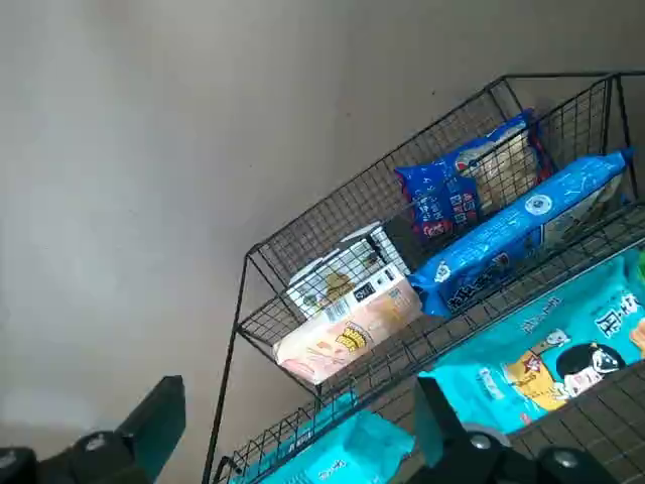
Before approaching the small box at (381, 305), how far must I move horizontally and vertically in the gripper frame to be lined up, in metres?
right 0.064 and down 0.032

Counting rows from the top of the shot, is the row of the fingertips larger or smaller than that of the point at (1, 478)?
smaller

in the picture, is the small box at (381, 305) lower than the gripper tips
no

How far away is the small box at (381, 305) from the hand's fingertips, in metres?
0.239

